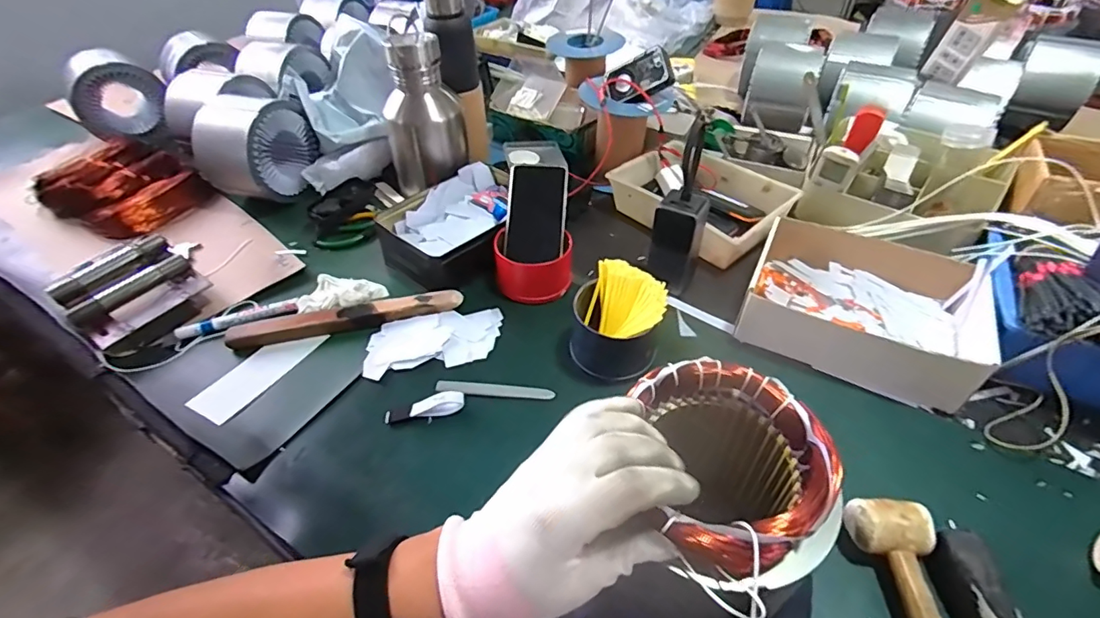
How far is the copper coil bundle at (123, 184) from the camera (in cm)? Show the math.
Endpoints: (33, 184), (214, 192)
Real size ≈ 30.3 cm
Size in the image = √((214 - 33)² + (192 - 184)²) = 181 px
Focal length ≈ 510 px
Depth = focal length · real size / size in the image = 510 · 30.3 / 181 = 85.4 cm
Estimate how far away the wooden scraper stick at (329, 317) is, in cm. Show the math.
Endpoints: (224, 341), (462, 298)
Real size ≈ 30.2 cm
Size in the image = √((462 - 224)² + (341 - 298)²) = 242 px
Depth = focal length · real size / size in the image = 510 · 30.2 / 242 = 63.6 cm
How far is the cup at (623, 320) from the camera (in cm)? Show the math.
Endpoints: (617, 259), (617, 381)
Real size ≈ 13.9 cm
Size in the image = 381 - 259 = 122 px
Depth = focal length · real size / size in the image = 510 · 13.9 / 122 = 58.1 cm
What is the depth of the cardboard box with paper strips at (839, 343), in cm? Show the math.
Endpoints: (745, 295), (1000, 356)
Real size ≈ 31.3 cm
Size in the image = √((1000 - 745)² + (356 - 295)²) = 262 px
Depth = focal length · real size / size in the image = 510 · 31.3 / 262 = 60.9 cm
